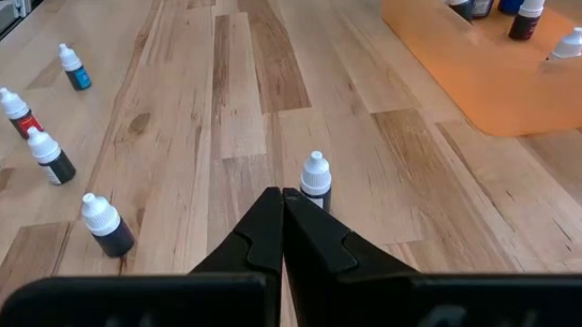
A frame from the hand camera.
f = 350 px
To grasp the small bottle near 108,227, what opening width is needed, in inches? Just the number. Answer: 0.7
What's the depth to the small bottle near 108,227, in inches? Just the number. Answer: 7.7
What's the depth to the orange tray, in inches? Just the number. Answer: 8.9
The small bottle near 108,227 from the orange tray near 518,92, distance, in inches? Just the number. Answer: 10.6
